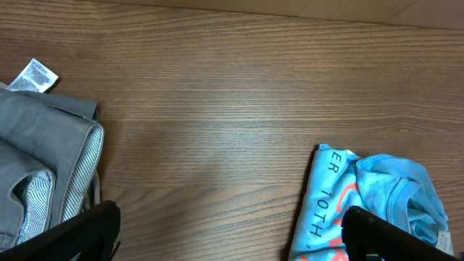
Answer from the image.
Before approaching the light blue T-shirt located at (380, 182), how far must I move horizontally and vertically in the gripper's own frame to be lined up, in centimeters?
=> right: 18.8 cm, down: 11.6 cm
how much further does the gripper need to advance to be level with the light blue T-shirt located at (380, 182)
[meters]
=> 0.167 m
